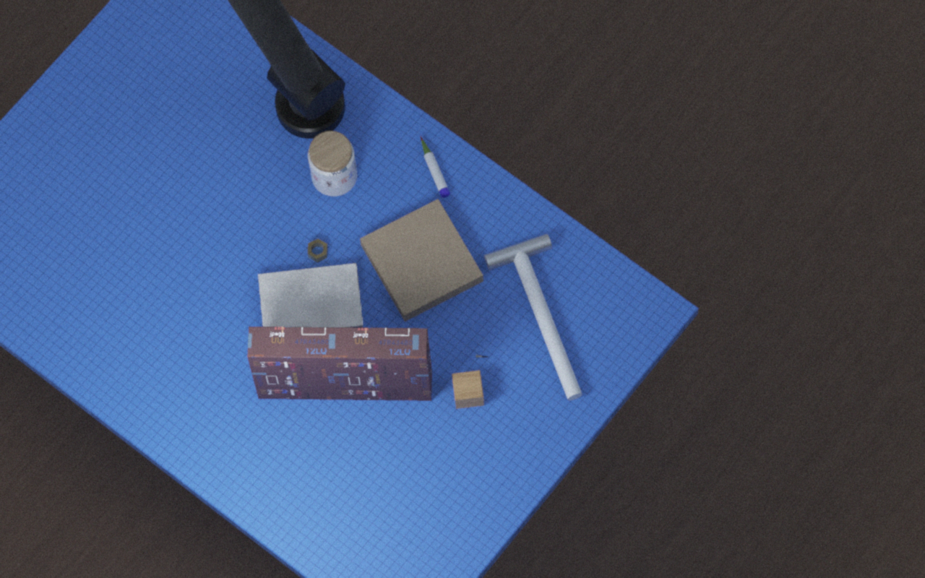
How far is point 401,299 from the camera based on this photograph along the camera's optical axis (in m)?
5.321

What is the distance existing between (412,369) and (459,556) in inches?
12.27

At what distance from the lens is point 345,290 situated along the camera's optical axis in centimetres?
533.3

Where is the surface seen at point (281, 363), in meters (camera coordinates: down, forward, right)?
(0.117, 5.133, -0.286)

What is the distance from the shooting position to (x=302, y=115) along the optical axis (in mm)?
5435

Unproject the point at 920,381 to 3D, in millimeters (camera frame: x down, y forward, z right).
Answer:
(168, 5945, 837)

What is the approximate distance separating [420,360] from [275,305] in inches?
13.23

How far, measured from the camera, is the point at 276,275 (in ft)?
17.541

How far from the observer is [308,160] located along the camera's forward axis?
5.348 metres

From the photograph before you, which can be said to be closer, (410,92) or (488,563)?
(488,563)

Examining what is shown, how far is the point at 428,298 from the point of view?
5.321 m

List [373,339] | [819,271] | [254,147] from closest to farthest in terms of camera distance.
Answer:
1. [373,339]
2. [254,147]
3. [819,271]

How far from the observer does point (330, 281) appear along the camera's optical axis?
5.340m

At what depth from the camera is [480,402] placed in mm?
5262

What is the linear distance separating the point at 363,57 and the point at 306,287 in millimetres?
983

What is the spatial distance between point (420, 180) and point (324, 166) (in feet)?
0.622

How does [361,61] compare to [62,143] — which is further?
[361,61]
